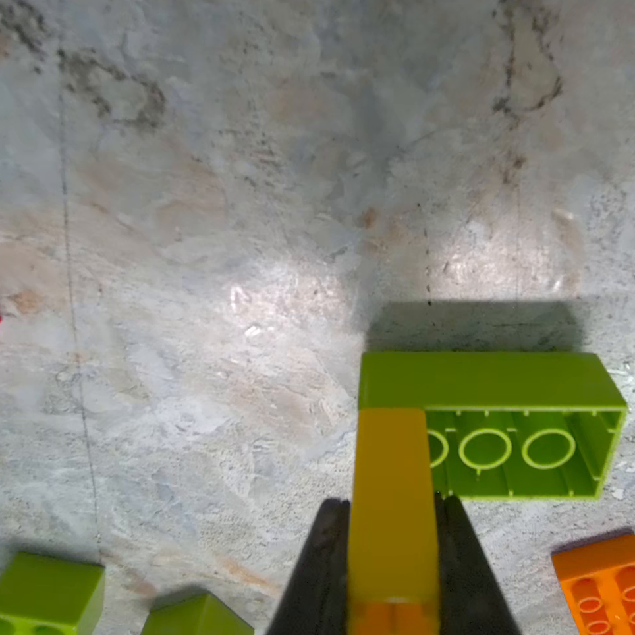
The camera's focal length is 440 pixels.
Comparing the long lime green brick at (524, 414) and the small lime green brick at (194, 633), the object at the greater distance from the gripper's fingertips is the small lime green brick.
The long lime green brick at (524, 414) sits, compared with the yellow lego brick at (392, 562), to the right in the photo.
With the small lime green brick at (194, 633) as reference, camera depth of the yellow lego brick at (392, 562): closer.
